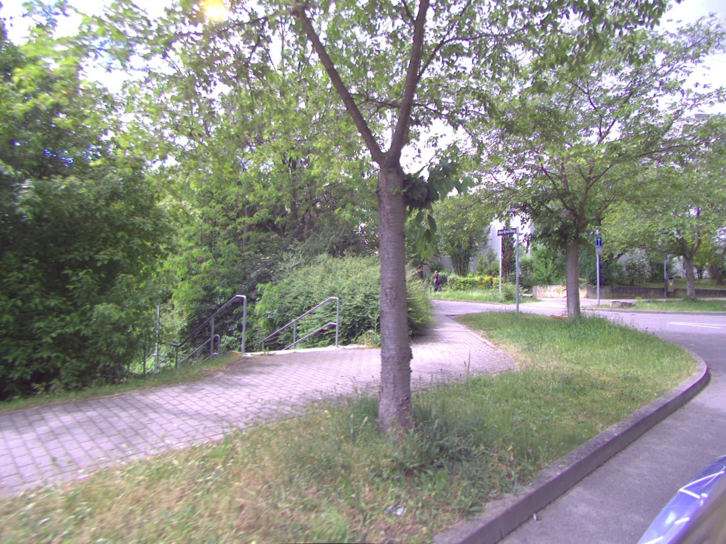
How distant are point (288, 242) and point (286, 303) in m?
4.15

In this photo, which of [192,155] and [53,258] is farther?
[53,258]

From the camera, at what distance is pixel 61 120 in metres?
3.49

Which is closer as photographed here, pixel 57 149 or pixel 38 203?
pixel 38 203

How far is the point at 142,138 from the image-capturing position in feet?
13.6

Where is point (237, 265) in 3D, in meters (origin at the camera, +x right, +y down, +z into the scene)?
(-4.38, -0.22, 15.47)

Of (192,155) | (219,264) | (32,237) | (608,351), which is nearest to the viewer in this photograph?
(192,155)

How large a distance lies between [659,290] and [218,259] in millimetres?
25698

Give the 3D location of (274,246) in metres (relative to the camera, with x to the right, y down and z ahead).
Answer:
(-3.44, -0.93, 17.26)

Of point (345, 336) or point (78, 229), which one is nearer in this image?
point (78, 229)

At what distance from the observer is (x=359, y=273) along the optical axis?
10391mm

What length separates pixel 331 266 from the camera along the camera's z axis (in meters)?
11.6

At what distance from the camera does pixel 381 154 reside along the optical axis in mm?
3638

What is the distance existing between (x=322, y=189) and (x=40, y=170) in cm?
432

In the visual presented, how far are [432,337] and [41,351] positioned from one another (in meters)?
7.15

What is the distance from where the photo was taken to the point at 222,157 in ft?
16.3

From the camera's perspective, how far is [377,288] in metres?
9.70

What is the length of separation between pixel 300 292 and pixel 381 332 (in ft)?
10.1

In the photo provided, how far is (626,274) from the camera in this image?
107 ft

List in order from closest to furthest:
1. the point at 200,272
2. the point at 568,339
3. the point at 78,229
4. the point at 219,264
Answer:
the point at 78,229
the point at 568,339
the point at 200,272
the point at 219,264

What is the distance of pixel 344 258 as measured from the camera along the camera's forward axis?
13171 mm

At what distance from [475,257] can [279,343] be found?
2717cm

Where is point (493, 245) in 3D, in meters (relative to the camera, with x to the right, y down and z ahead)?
(10.10, -1.97, 35.73)
